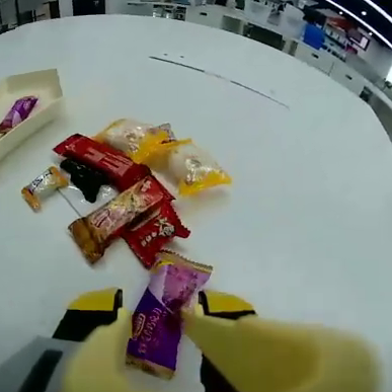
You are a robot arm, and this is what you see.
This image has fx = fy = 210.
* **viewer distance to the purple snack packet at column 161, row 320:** 115 mm
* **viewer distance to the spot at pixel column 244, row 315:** 83 mm
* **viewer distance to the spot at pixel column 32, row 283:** 113 mm
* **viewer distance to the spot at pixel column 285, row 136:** 282 mm
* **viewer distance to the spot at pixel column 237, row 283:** 152 mm
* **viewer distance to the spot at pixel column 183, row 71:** 344 mm
